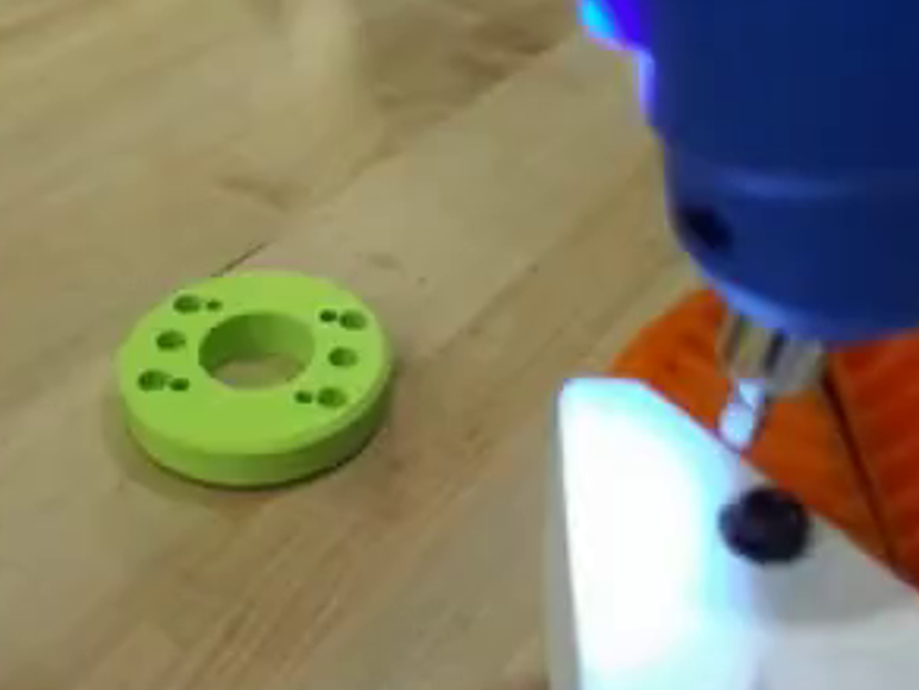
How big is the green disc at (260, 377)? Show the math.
Real span ≈ 8.6 cm
Endpoints: (128, 410), (387, 346)
Span in the image = √((387 - 128)² + (410 - 346)²) = 267 px
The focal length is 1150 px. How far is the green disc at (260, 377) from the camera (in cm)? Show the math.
Distance = focal length · real span / span in the image = 1150 · 8.6 / 267 = 37.0 cm
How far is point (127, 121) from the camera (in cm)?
52.7
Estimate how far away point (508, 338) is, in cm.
42.7
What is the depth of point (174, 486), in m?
0.363
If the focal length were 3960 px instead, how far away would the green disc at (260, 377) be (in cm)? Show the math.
Distance = focal length · real span / span in the image = 3960 · 8.6 / 267 = 127.6 cm
